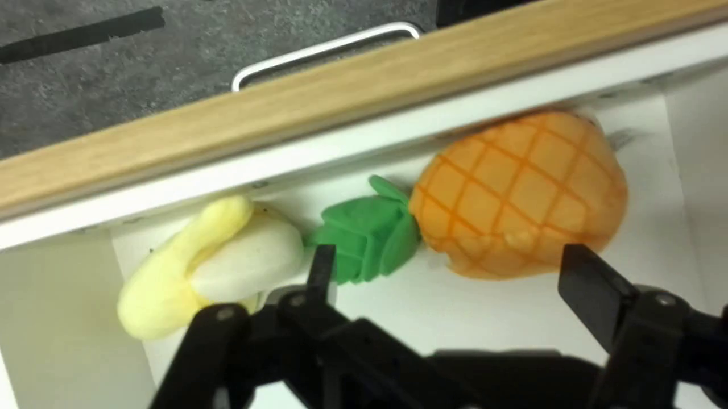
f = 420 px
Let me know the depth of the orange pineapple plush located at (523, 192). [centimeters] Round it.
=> ~18cm
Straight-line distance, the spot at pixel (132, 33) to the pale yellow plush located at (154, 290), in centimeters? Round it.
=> ~100cm
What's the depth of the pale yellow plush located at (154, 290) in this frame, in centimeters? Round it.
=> ~24cm
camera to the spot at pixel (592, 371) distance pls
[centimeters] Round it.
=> ~9cm
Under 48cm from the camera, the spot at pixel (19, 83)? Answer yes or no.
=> No
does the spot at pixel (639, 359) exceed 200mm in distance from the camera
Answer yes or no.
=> No
